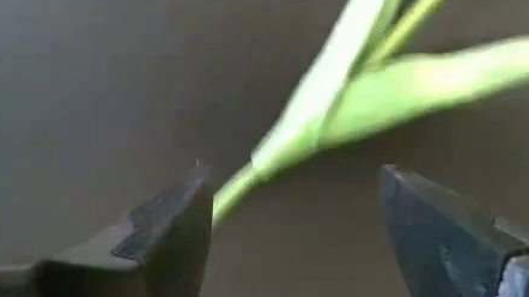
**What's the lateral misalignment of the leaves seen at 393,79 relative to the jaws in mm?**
29 mm right

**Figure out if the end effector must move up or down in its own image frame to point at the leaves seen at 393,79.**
Up

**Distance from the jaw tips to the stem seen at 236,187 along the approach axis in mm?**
Roughly 30 mm

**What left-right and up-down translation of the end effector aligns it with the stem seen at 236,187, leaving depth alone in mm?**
22 mm left and 20 mm down

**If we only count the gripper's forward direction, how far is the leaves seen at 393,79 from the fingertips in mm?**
Roughly 24 mm

